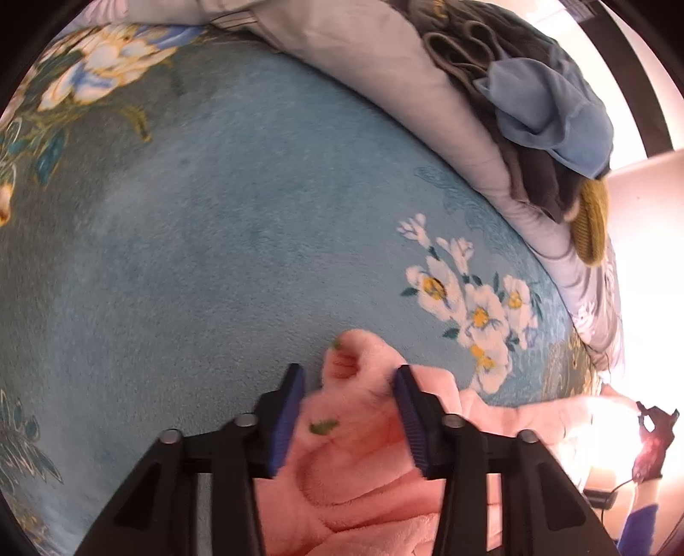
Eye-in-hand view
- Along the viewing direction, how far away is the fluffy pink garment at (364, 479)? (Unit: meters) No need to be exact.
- Depth: 0.11 meters.
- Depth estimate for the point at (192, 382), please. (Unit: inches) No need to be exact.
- The point at (192, 382) sits about 5 inches away.
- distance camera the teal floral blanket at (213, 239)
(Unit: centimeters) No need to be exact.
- I'd say 13 centimeters.
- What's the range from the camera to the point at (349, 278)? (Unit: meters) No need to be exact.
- The depth is 0.15 meters.
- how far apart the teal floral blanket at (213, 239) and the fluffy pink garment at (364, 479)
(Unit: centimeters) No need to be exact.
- Estimated: 14 centimeters.
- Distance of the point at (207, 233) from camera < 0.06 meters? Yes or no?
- No.
